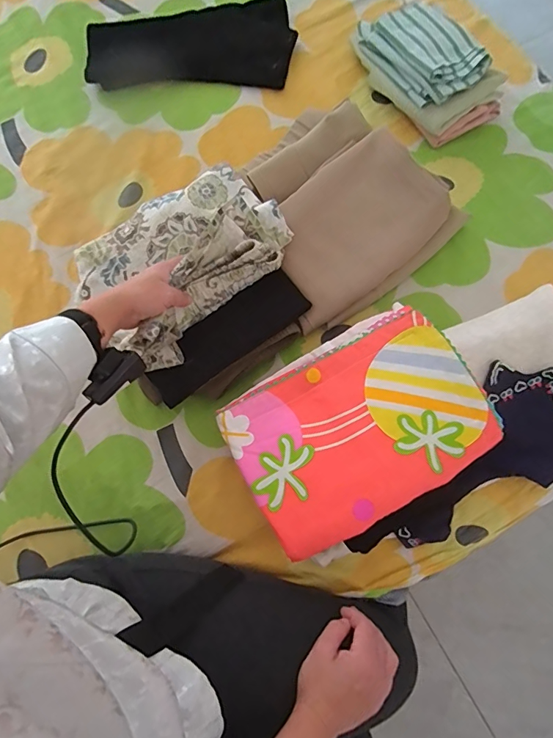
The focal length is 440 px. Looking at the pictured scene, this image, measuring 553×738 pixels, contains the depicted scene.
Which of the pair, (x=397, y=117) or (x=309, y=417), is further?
(x=397, y=117)

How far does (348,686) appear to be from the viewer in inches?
17.35

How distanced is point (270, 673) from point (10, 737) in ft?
1.081

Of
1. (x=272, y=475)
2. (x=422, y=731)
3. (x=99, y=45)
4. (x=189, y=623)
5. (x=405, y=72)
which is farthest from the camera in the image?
(x=422, y=731)

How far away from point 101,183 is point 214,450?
50.9 cm

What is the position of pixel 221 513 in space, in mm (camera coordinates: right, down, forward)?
(-76, 199, 597)

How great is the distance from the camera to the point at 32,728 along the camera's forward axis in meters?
0.214

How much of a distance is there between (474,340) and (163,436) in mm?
456

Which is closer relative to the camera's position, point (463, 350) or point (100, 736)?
point (100, 736)

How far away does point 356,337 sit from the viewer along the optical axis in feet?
1.927

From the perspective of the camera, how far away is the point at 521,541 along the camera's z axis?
1.082 meters

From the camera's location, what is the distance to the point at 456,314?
2.171ft

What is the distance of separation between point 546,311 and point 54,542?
2.402 ft

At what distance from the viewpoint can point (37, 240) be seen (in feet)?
2.409

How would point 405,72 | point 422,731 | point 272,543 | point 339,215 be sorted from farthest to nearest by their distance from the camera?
1. point 422,731
2. point 405,72
3. point 339,215
4. point 272,543

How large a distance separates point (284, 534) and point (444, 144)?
0.679 meters

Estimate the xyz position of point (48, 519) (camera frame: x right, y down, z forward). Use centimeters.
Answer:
(-31.6, 20.8, 60.2)

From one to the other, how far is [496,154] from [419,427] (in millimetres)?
515

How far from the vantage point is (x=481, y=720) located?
1.000 metres

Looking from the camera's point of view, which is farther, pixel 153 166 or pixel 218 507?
pixel 153 166

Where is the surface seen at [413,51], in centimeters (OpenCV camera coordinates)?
(21.4, -49.7, 69.9)

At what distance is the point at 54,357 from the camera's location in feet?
1.399

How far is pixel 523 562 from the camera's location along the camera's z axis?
1073mm
